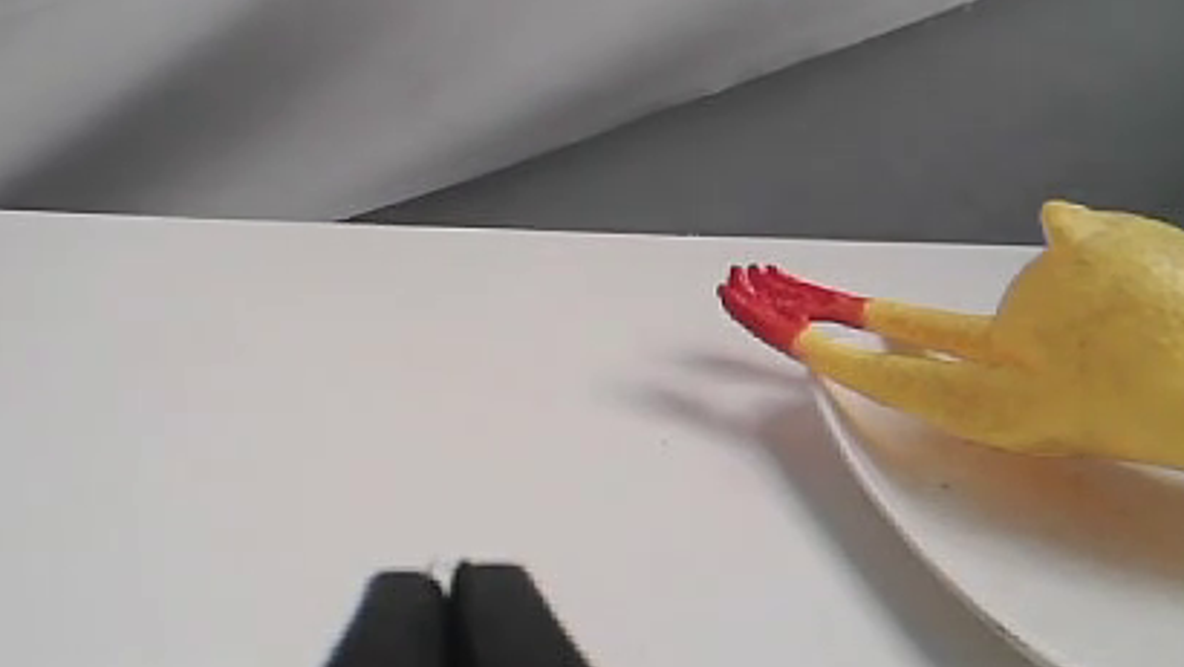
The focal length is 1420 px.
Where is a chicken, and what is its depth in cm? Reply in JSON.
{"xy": [1145, 347], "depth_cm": 44.7}
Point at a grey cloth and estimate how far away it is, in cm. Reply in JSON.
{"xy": [1176, 79], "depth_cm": 91.3}
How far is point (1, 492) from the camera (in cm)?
48.3
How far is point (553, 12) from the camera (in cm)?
86.9
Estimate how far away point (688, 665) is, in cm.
42.1
